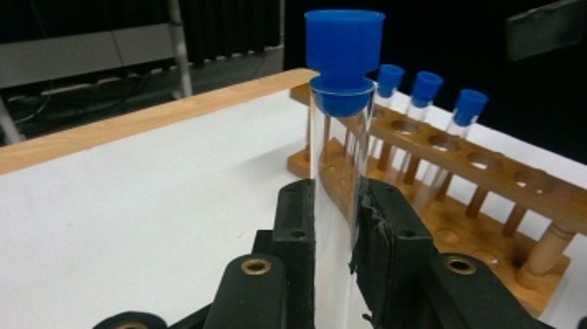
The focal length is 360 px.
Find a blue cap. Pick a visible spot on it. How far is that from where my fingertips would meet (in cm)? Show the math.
Where the fingertips would meet: pixel (333, 223), depth ≈ 11.4 cm
Blue cap: pixel (427, 80), depth ≈ 23.3 cm
Ahead = object depth − fingertip depth = 23.3 − 11.4 = 11.9 cm
Right of the fingertips ≈ 7.1 cm
Down from the fingertips ≈ -8.5 cm
Straight-line distance = √(ahead² + right² + down²) = √(11.9² + 7.1² + (-8.5)²) = 16.3 cm
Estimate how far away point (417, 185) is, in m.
0.328
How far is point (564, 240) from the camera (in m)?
0.212
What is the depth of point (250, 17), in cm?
233.5
